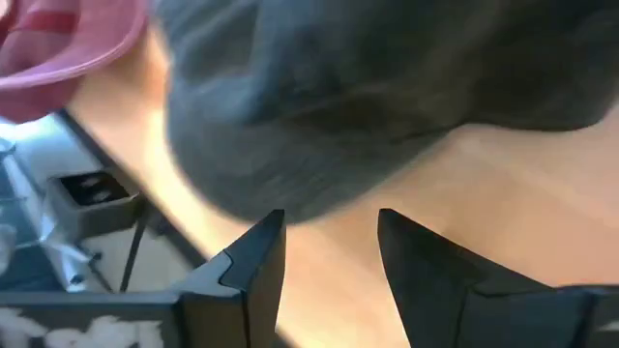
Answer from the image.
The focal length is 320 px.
To get the tool pointing straight at the hat @ (x=323, y=86), which way do I go and by how much, in meters? Count right and up as positive.
-0.005, 0.044
How far must you still advance to be level with the hat @ (x=323, y=86), in meters?
0.038
